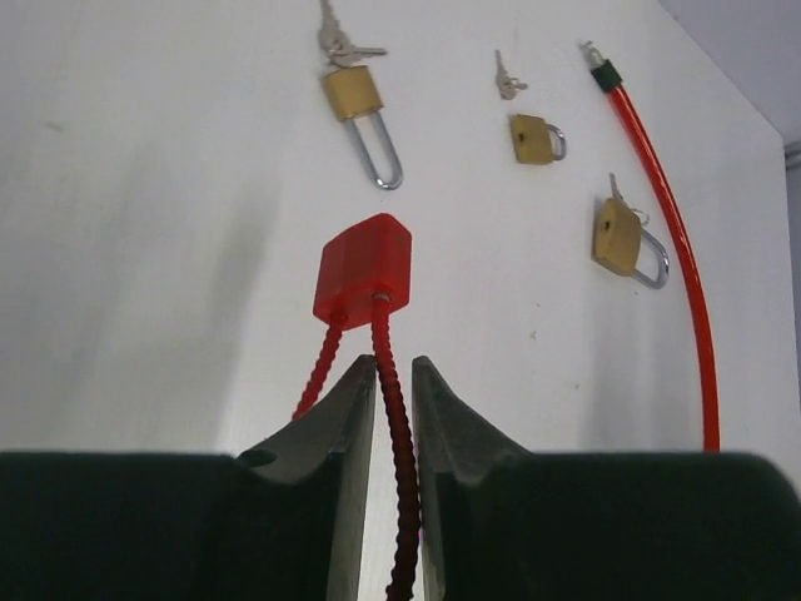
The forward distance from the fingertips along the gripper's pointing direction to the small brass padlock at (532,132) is 257 millimetres.
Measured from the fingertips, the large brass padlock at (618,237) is 328 millimetres away.
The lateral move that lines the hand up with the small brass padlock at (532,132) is 103 millimetres right.
